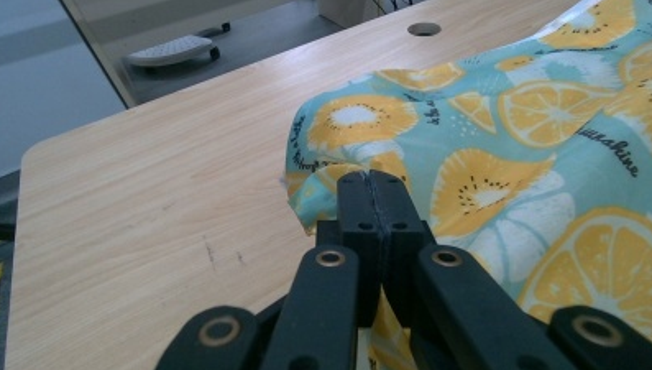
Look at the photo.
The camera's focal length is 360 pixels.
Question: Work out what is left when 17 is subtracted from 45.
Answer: 28 is left

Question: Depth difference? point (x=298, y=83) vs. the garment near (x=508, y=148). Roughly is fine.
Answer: The depth offset of point (x=298, y=83) relative to the garment near (x=508, y=148) is 35 cm.

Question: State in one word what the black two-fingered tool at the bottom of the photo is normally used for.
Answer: Gripping

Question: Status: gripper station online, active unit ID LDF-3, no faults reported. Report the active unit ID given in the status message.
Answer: The active unit ID is LDF-3.

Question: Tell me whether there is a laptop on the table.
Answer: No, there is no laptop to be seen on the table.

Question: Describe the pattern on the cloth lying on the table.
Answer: The cloth has yellow fruit slices and dark lettering printed on a teal background.

